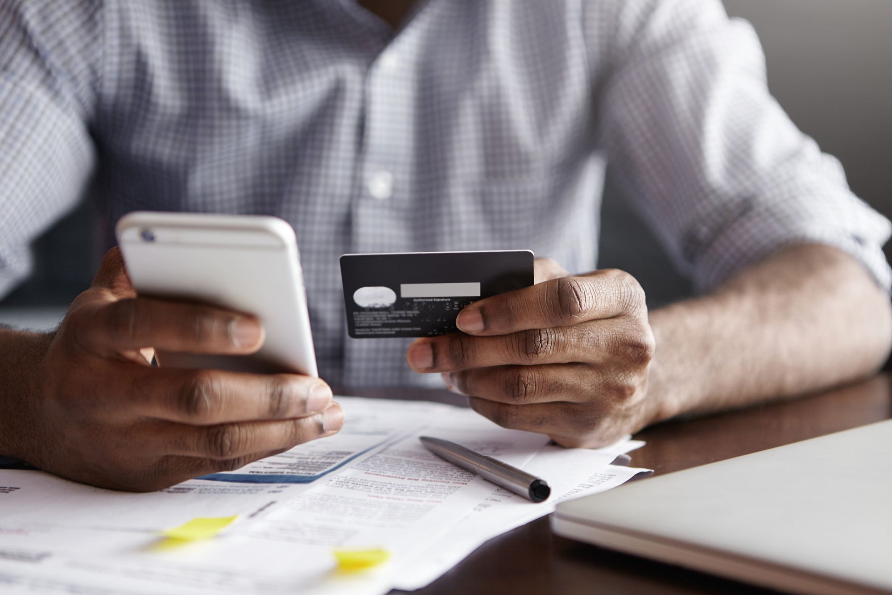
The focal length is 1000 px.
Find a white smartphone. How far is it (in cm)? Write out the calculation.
Location: (225, 280)
Opposite edges: (125, 215), (312, 340)
Apparent size = sqrt((312 - 125)^2 + (340 - 215)^2) = 225 px
Actual size: about 8.9 cm
Distance from the camera = focal length * actual size / apparent size = 1000 * 8.9 / 225 = 39.6 cm
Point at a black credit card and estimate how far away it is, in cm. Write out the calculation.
Location: (424, 288)
Opposite edges: (344, 304), (531, 268)
Apparent size = sqrt((531 - 344)^2 + (304 - 268)^2) = 190 px
Actual size: about 8.6 cm
Distance from the camera = focal length * actual size / apparent size = 1000 * 8.6 / 190 = 45.3 cm
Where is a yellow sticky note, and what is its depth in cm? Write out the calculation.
Location: (200, 528)
Opposite edges: (164, 536), (237, 517)
Apparent size = sqrt((237 - 164)^2 + (536 - 517)^2) = 75 px
Actual size: about 2.9 cm
Distance from the camera = focal length * actual size / apparent size = 1000 * 2.9 / 75 = 38.7 cm
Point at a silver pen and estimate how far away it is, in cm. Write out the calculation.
Location: (489, 469)
Opposite edges: (418, 438), (549, 494)
Apparent size = sqrt((549 - 418)^2 + (494 - 438)^2) = 142 px
Actual size: about 6.2 cm
Distance from the camera = focal length * actual size / apparent size = 1000 * 6.2 / 142 = 43.7 cm
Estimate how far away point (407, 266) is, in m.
0.446
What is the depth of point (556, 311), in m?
0.446
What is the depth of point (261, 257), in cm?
38.7
